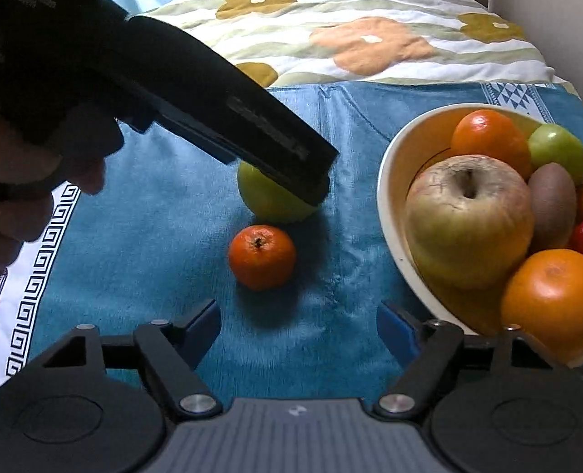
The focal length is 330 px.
What's the camera depth reading for the surface at x=323, y=109? Write numbers in words.
twenty-nine centimetres
What distance is there between the surface at x=190, y=111 and the surface at x=409, y=57? Write numbers in words.
seventy-three centimetres
Tell me the distance from the camera to the surface at x=327, y=118. Write numbers in words.
twenty-eight centimetres
Quick one: depth of the surface at x=451, y=309? Write numbers in words.
sixteen centimetres
Depth of the surface at x=191, y=61 from the viewer? Write numbers in words.
nine centimetres
Based on this photo, what's the distance between the surface at x=291, y=167 and the surface at x=327, y=118? Write numbers in words.
nineteen centimetres
What's the camera depth reading for the surface at x=190, y=111? Write numbers in words.
nine centimetres
If you measured from the camera, would the surface at x=291, y=167 or the surface at x=409, y=57 be closer?
the surface at x=291, y=167
